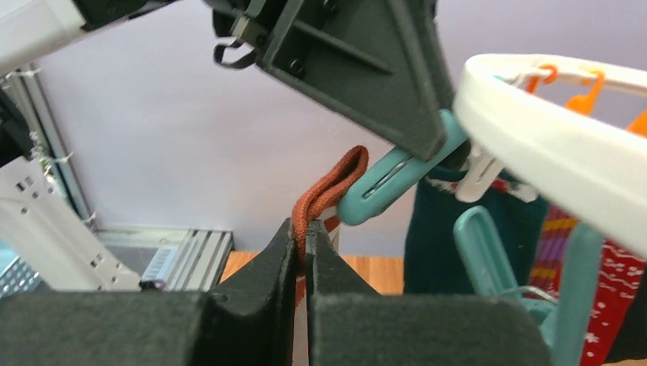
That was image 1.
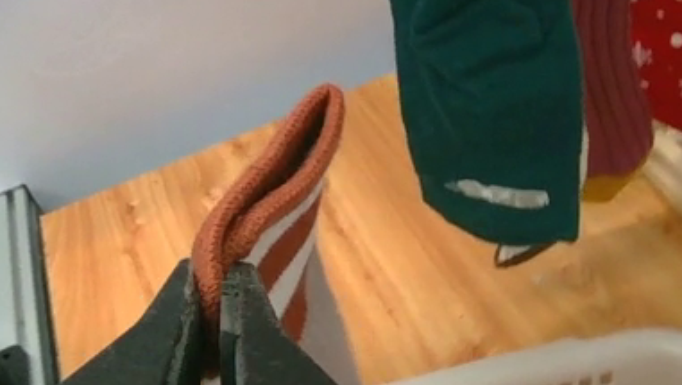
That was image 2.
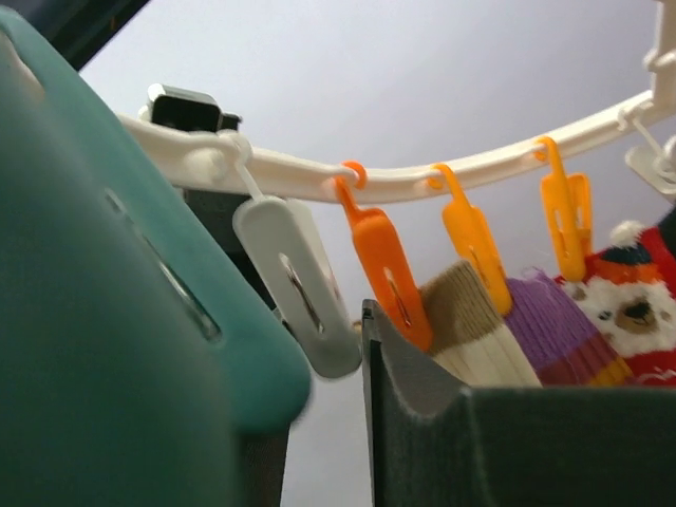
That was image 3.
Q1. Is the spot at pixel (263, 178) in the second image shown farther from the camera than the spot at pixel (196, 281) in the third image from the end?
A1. no

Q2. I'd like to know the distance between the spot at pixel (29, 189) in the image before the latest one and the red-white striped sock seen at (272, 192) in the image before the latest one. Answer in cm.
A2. approximately 68.5 centimeters

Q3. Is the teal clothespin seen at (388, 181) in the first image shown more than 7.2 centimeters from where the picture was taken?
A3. yes

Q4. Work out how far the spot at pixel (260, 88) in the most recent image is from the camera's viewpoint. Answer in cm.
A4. approximately 65.9 centimeters

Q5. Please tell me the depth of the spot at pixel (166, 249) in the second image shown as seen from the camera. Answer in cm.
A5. approximately 65.5 centimeters

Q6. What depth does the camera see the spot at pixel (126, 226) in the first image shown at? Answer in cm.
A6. approximately 78.3 centimeters

